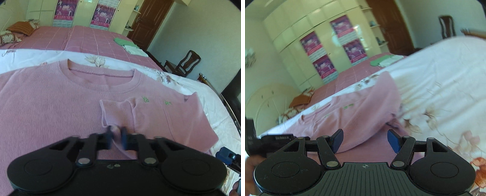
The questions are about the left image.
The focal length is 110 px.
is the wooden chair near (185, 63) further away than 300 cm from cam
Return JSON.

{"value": false}

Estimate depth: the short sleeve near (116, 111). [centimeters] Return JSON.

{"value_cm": 16}

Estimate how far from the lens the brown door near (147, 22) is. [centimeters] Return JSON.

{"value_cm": 239}

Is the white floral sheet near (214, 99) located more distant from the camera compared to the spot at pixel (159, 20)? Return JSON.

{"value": false}

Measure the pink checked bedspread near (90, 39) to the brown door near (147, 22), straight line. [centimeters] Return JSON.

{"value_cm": 228}

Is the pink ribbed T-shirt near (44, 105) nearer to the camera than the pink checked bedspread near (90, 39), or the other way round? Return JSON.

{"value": "pink ribbed T-shirt"}

